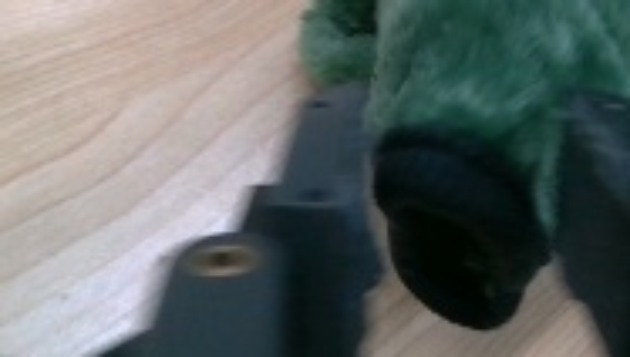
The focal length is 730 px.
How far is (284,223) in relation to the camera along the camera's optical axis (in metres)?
0.077

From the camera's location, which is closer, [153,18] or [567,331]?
[567,331]

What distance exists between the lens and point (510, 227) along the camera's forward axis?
9.8cm

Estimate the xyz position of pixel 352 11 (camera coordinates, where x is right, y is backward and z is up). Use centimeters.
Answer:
(0.9, -16.5, 3.8)

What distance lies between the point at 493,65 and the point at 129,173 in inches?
3.49

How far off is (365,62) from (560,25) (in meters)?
0.065

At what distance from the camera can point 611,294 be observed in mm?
82

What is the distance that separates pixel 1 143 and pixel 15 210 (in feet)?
0.053

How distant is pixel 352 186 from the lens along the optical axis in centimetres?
8.1

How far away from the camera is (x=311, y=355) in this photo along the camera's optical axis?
0.264 ft

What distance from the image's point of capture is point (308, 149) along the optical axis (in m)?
0.089

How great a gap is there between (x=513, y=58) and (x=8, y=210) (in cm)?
10.6

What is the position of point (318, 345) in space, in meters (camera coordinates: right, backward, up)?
(0.001, -0.080, -0.018)

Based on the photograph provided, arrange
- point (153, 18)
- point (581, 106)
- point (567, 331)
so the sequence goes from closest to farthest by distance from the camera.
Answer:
point (581, 106) → point (567, 331) → point (153, 18)

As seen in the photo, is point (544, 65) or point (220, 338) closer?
point (220, 338)

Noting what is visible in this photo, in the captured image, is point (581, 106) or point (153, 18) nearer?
point (581, 106)

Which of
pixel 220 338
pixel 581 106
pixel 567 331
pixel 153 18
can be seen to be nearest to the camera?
pixel 220 338

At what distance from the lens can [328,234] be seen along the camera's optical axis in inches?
3.01

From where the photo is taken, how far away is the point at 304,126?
0.312ft

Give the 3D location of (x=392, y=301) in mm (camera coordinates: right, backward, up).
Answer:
(17, -154, -26)

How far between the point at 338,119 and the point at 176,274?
0.034m

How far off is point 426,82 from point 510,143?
1.4cm

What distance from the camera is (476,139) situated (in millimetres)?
99
